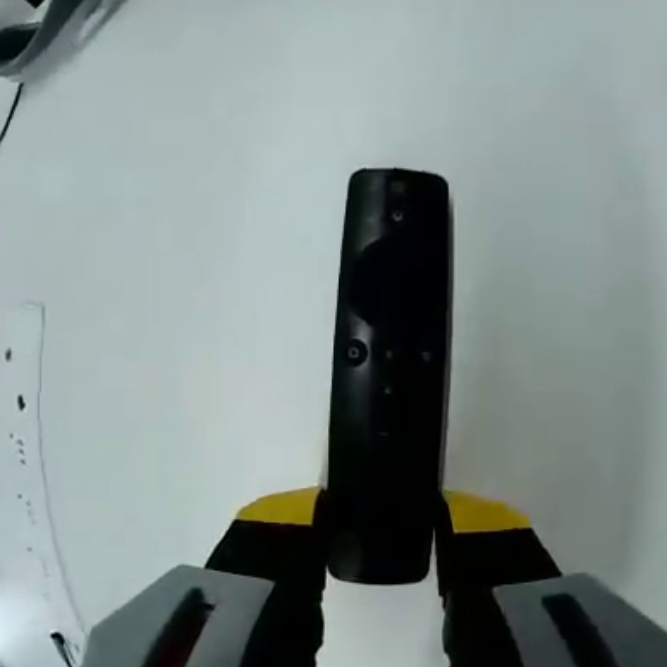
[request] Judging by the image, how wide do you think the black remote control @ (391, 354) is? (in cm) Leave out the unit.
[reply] 3.4
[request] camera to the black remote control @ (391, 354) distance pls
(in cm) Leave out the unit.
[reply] 11.0
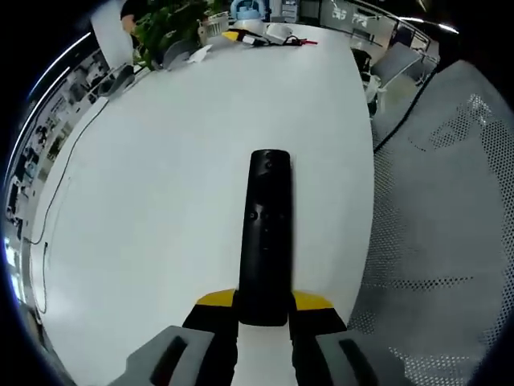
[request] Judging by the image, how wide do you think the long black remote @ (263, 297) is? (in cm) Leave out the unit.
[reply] 3.5
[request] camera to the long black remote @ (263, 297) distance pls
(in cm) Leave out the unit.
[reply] 10.0
